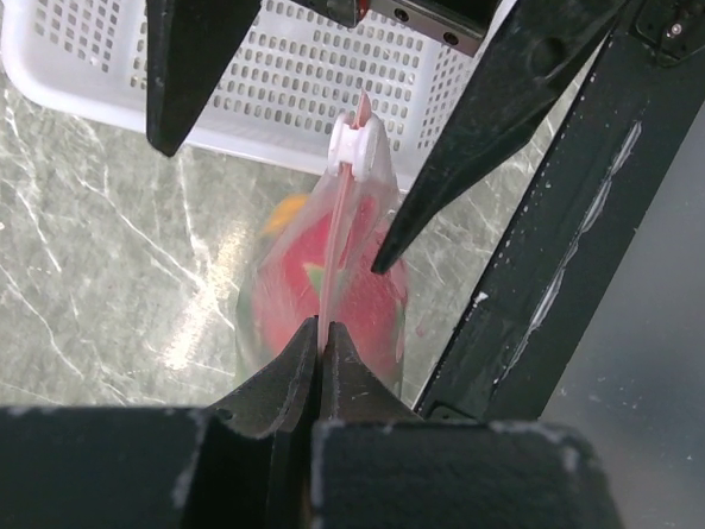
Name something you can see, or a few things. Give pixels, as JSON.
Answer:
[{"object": "white slider", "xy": [353, 137]}]

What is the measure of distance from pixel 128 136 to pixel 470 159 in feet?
1.294

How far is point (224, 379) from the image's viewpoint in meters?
0.452

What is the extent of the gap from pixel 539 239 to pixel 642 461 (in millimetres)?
271

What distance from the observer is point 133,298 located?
43.9 centimetres

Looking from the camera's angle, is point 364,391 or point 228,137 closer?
point 364,391

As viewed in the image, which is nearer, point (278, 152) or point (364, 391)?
point (364, 391)

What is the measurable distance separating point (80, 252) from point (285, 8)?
0.297 meters

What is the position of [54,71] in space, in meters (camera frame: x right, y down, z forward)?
(-0.219, -0.142, 0.338)

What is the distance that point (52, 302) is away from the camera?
0.432m

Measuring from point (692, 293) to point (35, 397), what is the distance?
67.1 centimetres

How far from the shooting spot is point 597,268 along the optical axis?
1.554ft

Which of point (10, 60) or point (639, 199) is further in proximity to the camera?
point (639, 199)

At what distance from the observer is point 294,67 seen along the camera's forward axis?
435 millimetres

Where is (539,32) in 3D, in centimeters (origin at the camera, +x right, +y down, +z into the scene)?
(4.2, -5.2, 10.6)

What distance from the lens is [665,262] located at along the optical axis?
48.1 centimetres

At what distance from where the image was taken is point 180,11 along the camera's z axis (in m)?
0.139

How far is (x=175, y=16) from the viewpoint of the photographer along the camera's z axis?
5.45 inches
